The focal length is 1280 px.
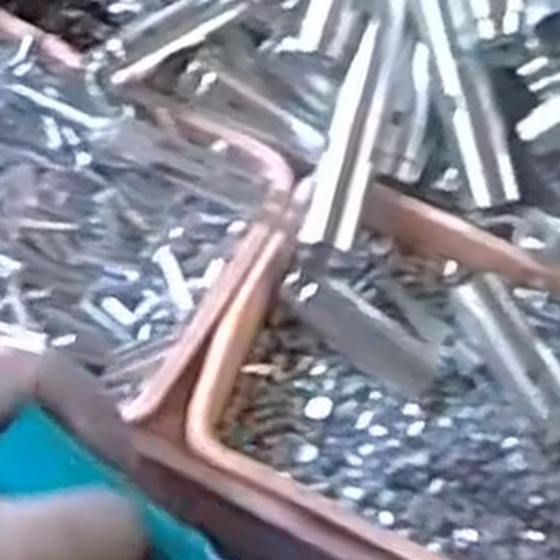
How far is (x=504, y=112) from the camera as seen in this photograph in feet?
1.749

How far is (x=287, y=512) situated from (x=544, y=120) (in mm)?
189

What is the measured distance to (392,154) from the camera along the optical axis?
0.539 metres

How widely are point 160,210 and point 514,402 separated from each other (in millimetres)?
162

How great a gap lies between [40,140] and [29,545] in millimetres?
222

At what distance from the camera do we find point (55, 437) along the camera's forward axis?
1.258ft

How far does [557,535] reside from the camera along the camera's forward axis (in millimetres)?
502

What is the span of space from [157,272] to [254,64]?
109 millimetres

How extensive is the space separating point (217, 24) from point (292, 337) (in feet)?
0.453

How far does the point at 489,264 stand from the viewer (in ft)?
1.759

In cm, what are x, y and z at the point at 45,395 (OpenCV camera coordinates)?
(-7.0, 3.5, 38.3)

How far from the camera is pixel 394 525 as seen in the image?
1.675 ft

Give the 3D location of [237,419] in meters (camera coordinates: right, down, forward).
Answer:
(-0.017, 0.055, 0.518)

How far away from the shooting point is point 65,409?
0.386 metres

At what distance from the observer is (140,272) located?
1.716 feet

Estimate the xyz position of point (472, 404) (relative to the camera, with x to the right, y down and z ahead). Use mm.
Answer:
(77, 49, 527)

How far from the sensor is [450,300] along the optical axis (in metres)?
0.538

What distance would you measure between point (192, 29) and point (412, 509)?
218 millimetres
